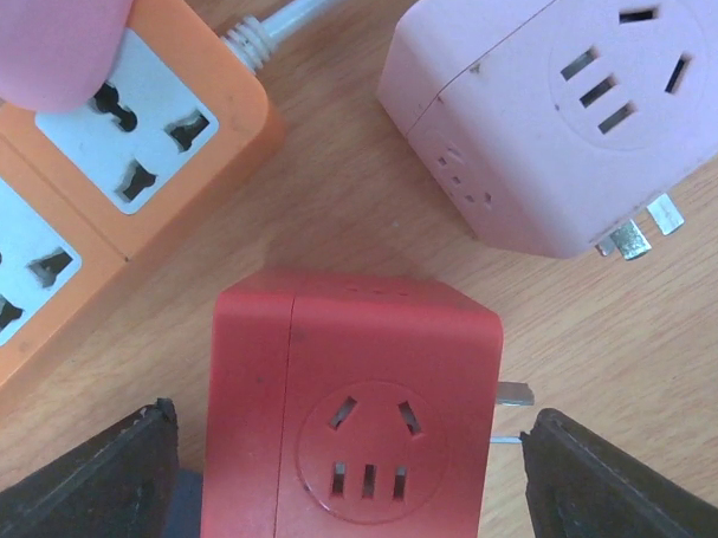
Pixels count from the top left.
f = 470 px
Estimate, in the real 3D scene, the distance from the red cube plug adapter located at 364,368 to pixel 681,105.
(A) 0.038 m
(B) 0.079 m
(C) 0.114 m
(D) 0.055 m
(B) 0.079 m
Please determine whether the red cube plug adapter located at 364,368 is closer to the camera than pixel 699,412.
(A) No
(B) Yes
(B) Yes
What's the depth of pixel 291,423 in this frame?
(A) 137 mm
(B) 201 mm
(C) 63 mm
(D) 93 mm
(D) 93 mm
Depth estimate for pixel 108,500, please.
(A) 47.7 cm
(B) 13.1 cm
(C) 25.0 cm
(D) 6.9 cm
(D) 6.9 cm
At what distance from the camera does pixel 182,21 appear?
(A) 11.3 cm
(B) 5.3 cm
(A) 11.3 cm
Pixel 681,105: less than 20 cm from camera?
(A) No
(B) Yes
(B) Yes
